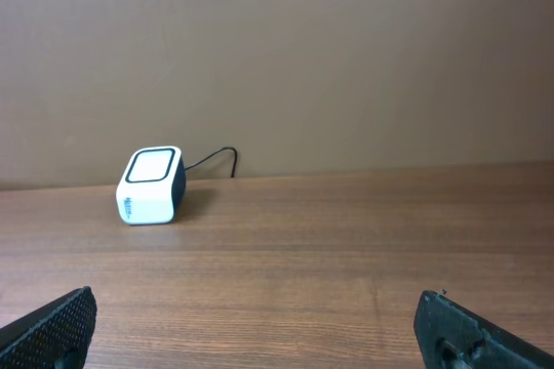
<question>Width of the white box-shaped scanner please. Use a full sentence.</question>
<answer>To grasp the white box-shaped scanner, the gripper must open about 10.4 cm.</answer>
